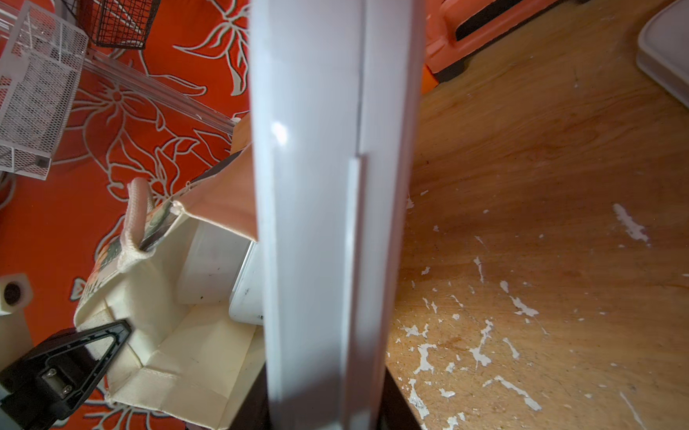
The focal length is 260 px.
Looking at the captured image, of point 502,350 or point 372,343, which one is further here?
point 502,350

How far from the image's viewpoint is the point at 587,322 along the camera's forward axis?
0.21 meters

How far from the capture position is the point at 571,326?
21.2cm

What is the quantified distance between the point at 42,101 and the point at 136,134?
0.661ft

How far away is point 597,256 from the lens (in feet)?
0.69

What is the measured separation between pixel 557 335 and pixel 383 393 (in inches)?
8.35

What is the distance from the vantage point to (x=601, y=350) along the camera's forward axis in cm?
20.0

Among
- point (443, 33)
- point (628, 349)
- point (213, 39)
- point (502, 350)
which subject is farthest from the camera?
point (213, 39)

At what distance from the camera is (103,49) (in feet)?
1.84

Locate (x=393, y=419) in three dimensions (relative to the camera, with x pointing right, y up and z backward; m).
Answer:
(0.012, -0.048, -0.066)

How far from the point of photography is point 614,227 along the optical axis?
20.9 cm

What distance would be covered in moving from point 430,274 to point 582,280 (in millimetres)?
118

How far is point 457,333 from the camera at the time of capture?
26.1 cm

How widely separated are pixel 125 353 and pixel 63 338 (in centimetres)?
5.7

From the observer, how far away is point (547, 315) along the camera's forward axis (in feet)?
0.73

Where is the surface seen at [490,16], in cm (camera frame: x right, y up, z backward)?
(14.3, 18.3, -27.4)

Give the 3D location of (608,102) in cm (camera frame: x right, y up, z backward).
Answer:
(20.8, 8.3, -22.7)

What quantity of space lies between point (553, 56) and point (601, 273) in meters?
0.18

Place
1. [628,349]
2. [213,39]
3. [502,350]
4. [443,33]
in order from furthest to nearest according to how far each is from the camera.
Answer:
[213,39] > [443,33] > [502,350] > [628,349]

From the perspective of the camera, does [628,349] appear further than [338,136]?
Yes

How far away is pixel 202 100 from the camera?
2.373 feet

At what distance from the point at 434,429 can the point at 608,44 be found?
348 millimetres
